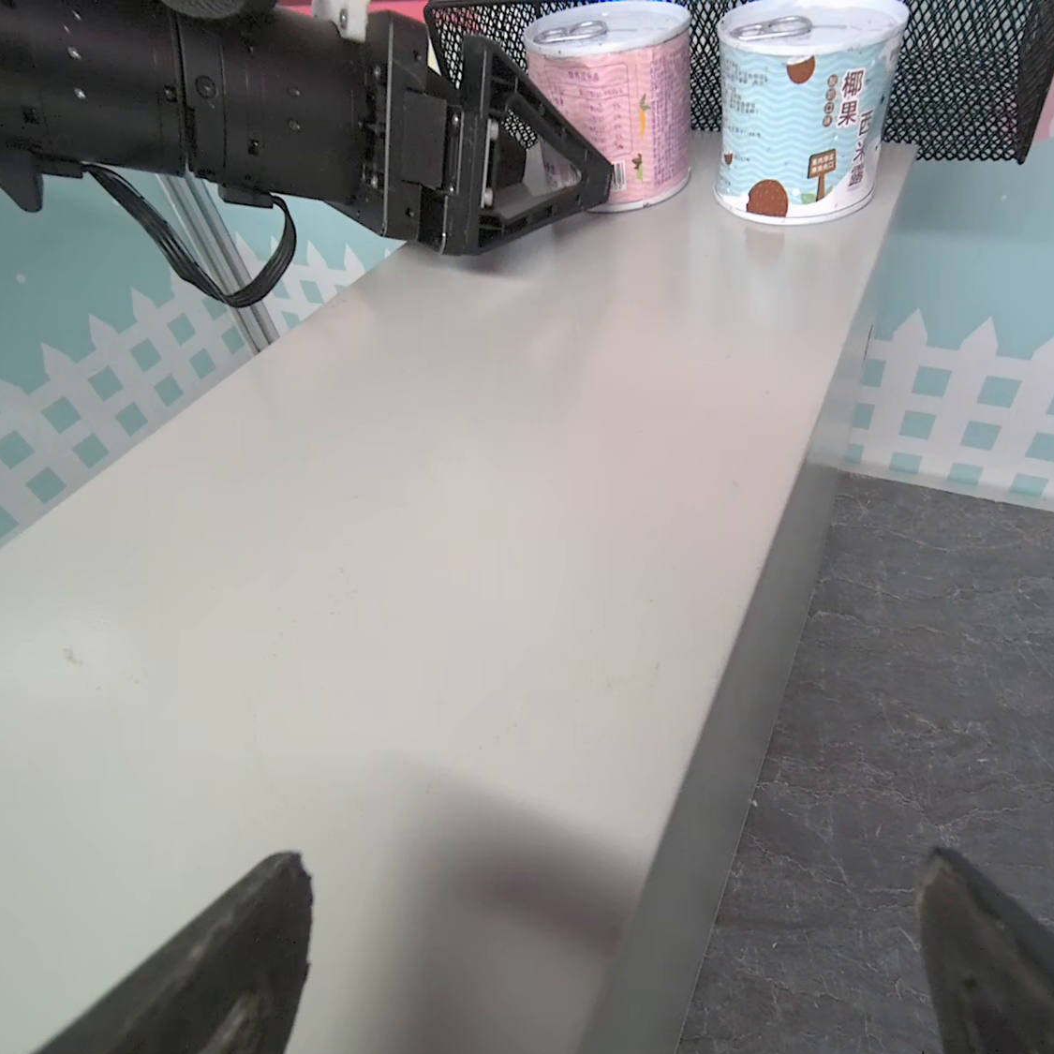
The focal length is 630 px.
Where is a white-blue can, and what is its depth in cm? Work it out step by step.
Pixel: (806, 52)
Edges: (723, 111), (885, 112)
Apparent size = √((885 − 723)² + (112 − 111)²) = 162 px
Real size ≈ 6.5 cm
Depth = focal length × real size ÷ apparent size = 630 × 6.5 ÷ 162 = 25.3 cm
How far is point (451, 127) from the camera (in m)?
0.229
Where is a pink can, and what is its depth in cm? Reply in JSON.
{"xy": [605, 52], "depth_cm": 26.0}
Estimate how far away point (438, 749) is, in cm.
13.5
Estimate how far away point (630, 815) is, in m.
0.123
